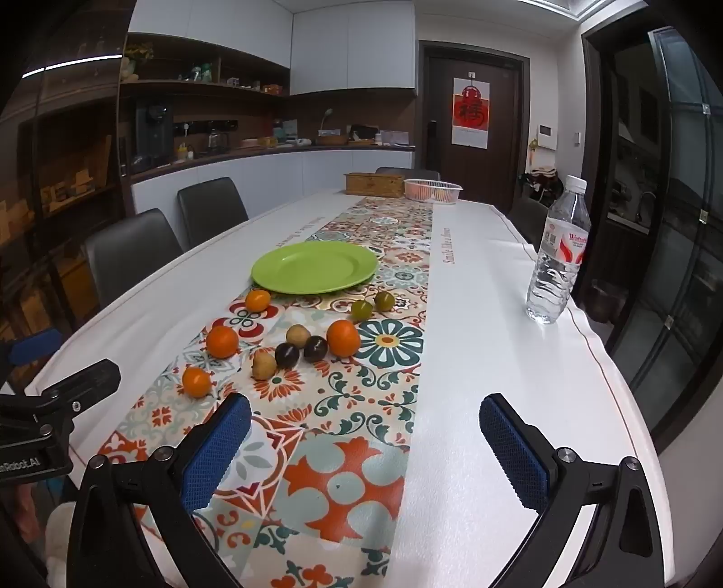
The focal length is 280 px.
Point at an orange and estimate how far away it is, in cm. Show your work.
Position in the image: (342, 338)
Endpoints: (334, 322), (351, 355)
Size in pixels = sqrt((351 - 334)^2 + (355 - 322)^2) = 37 px
True size ≈ 4.0 cm
Distance = focal length * true size / size in pixels = 280 * 4.0 / 37 = 30.3 cm
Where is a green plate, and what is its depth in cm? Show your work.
Position in the image: (310, 266)
Endpoints: (252, 271), (376, 263)
Size in pixels = sqrt((376 - 252)^2 + (271 - 263)^2) = 124 px
True size ≈ 21.8 cm
Distance = focal length * true size / size in pixels = 280 * 21.8 / 124 = 49.2 cm
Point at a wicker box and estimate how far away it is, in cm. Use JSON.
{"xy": [360, 184], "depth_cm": 116.3}
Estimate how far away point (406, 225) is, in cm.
75.6
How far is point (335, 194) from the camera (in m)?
1.212
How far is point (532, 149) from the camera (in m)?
1.776
